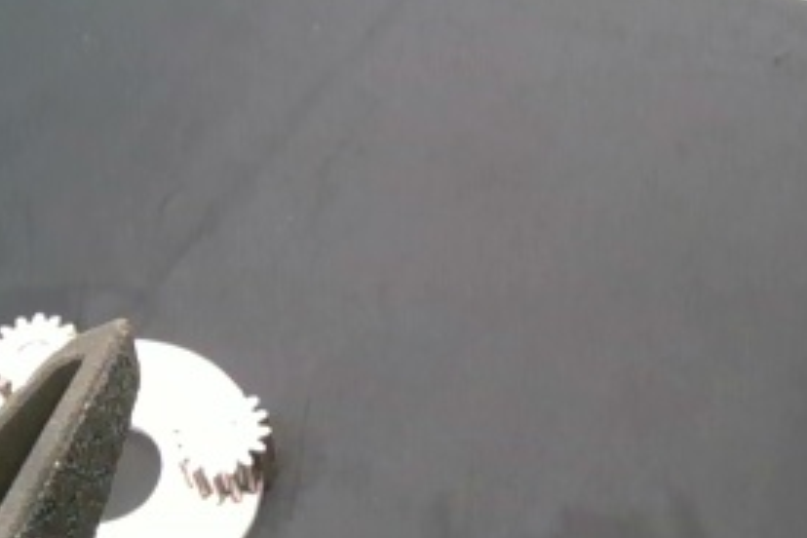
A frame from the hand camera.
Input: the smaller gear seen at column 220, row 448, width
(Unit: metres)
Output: 0.040 metres wide.
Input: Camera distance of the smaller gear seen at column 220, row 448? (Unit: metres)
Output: Approximately 0.403 metres.
